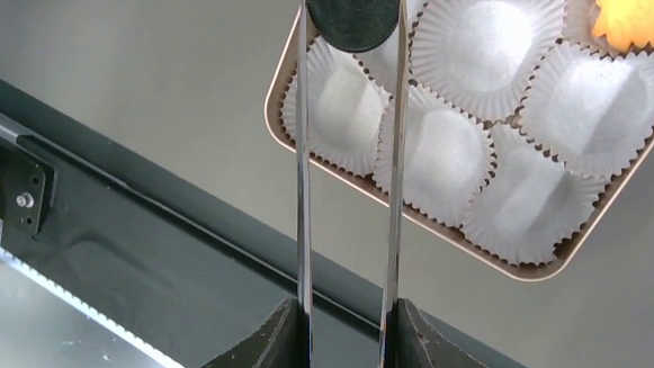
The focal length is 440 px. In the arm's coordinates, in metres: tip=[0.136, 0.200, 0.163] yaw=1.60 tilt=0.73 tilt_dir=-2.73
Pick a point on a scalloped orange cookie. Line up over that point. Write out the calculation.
Scalloped orange cookie: pixel (642, 6)
Where the gripper would land: (426, 232)
Gap right in the picture ≈ 0.107 m
Gap up in the picture ≈ 0.123 m
Picture right, in the arm's axes = (cos(yaw), sin(yaw)) = (cos(1.60), sin(1.60)) = (-0.029, 1.000)
Picture up, in the arm's axes = (-sin(yaw), cos(yaw)) = (-1.000, -0.029)
Move = gap right * picture right + gap up * picture up = 0.107 * (-0.029, 1.000) + 0.123 * (-1.000, -0.029) = (-0.126, 0.103) m
Goal = tip + move = (0.136, 0.200) + (-0.126, 0.103) = (0.010, 0.303) m
Distance to move = sqrt((-0.126)^2 + 0.103^2) = 0.163 m
Already lined up (within 0.02 m)? 0.163 >= 0.02, so no
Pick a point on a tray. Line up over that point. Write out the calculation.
Tray: pixel (529, 274)
Where the gripper would land: (426, 232)
Gap right in the picture ≈ 0.064 m
Gap up in the picture ≈ -0.012 m
Picture right, in the arm's axes = (cos(yaw), sin(yaw)) = (cos(1.60), sin(1.60)) = (-0.029, 1.000)
Picture up, in the arm's axes = (-sin(yaw), cos(yaw)) = (-1.000, -0.029)
Move = gap right * picture right + gap up * picture up = 0.064 * (-0.029, 1.000) + (-0.012) * (-1.000, -0.029) = (0.010, 0.064) m
Goal = tip + move = (0.136, 0.200) + (0.010, 0.064) = (0.146, 0.264) m
Distance to move = sqrt(0.010^2 + 0.064^2) = 0.065 m
Already lined up (within 0.02 m)? 0.065 >= 0.02, so no
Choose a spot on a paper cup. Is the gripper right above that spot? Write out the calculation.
Paper cup: pixel (484, 32)
Where the gripper would land: (426, 232)
Gap right in the picture ≈ 0.032 m
Gap up in the picture ≈ 0.113 m
Picture right, in the arm's axes = (cos(yaw), sin(yaw)) = (cos(1.60), sin(1.60)) = (-0.029, 1.000)
Picture up, in the arm's axes = (-sin(yaw), cos(yaw)) = (-1.000, -0.029)
Move = gap right * picture right + gap up * picture up = 0.032 * (-0.029, 1.000) + 0.113 * (-1.000, -0.029) = (-0.114, 0.029) m
Goal = tip + move = (0.136, 0.200) + (-0.114, 0.029) = (0.022, 0.229) m
Distance to move = sqrt((-0.114)^2 + 0.029^2) = 0.118 m
Lined up (within 0.02 m)? 0.118 >= 0.02, so no
